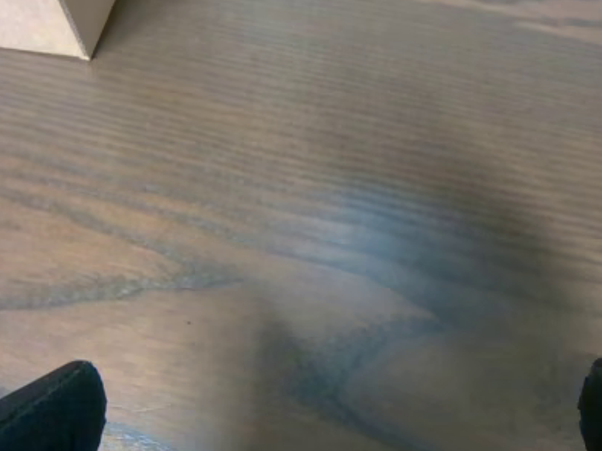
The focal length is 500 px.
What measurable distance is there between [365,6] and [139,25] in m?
0.117

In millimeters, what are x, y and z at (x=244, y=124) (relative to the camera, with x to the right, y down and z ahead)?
(-25, -46, 225)

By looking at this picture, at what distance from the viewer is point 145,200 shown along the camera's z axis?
206mm

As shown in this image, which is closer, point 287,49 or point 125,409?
point 125,409

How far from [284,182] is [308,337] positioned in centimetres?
6.7

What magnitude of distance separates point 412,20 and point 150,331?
20.3cm

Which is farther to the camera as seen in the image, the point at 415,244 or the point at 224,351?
the point at 415,244

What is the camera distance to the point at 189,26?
252 mm

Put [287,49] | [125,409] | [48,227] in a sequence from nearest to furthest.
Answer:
[125,409]
[48,227]
[287,49]

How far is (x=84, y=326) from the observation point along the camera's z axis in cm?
18.3

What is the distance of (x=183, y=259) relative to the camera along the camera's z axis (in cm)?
19.5

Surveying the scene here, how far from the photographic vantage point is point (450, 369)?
180 mm

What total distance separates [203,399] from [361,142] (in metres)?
0.126

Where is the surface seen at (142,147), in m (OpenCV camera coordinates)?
(-0.068, -0.034, 0.218)

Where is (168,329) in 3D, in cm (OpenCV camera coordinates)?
(-4.8, 3.8, 18.4)

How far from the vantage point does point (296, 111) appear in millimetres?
230

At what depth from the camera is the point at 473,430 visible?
0.171 m

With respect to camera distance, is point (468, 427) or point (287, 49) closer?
point (468, 427)

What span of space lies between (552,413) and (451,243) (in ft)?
0.242

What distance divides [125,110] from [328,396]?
151 millimetres

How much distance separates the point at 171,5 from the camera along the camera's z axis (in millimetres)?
258

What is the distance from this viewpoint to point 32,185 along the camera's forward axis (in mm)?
208

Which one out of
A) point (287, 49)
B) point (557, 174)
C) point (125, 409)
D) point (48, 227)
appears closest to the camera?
point (125, 409)
